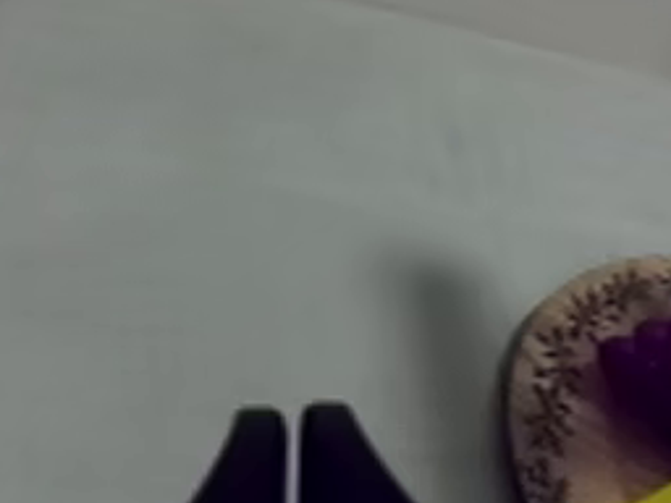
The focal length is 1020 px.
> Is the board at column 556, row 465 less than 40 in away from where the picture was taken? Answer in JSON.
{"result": true}
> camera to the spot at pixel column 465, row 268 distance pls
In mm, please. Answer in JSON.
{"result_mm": 487}
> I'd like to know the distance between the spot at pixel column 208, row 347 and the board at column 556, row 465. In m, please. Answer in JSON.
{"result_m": 0.143}
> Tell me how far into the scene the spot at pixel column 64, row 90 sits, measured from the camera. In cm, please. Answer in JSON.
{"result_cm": 50.2}
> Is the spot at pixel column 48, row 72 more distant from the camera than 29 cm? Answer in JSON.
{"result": true}
